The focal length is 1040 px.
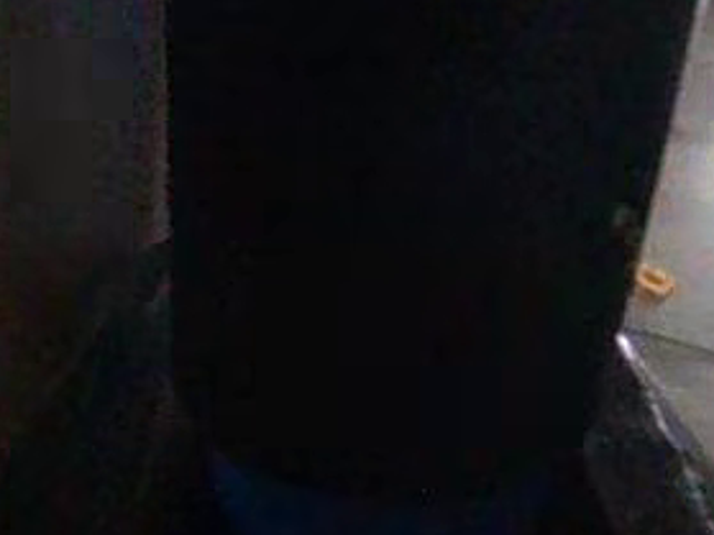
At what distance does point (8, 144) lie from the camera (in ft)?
2.920

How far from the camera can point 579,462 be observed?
0.217 ft

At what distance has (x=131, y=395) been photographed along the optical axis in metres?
0.065

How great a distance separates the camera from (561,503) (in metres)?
0.067
